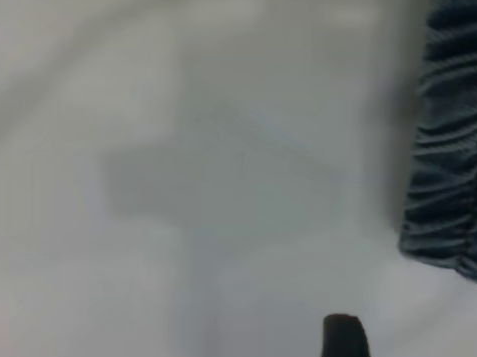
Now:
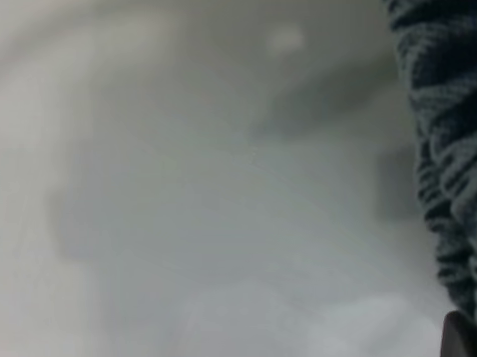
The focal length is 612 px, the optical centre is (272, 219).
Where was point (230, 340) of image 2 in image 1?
[294, 267]
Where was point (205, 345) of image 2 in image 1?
[270, 270]
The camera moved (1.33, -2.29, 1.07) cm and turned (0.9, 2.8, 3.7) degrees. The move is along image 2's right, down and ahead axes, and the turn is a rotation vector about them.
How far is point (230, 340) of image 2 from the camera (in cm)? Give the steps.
In image 1: (294, 267)
Lens distortion: small
With the camera's turn undone = (294, 267) rotated by (-0.9, -2.8, -3.7) degrees = (267, 276)
Disparity in y = 276 - 340 = -64 px
Pixels from centre = 276 - 219 = 57 px
Depth = (focal length * move down - pixels from centre * move ahead) / disparity = (612 * (-2.29) - 57 * 1.07) / (-64) = (-1401.48 - 60.99) / (-64) = -1462.47 / (-64) = 22.9 cm
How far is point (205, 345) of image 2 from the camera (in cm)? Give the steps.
In image 1: (270, 270)
Lens distortion: small
With the camera's turn undone = (270, 270) rotated by (-0.9, -2.8, -3.7) degrees = (244, 281)
Disparity in y = 281 - 345 = -64 px
Pixels from centre = 281 - 219 = 62 px
Depth = (focal length * move down - pixels from centre * move ahead) / disparity = (612 * (-2.29) - 62 * 1.07) / (-64) = (-1401.48 - 66.34) / (-64) = -1467.82 / (-64) = 22.9 cm
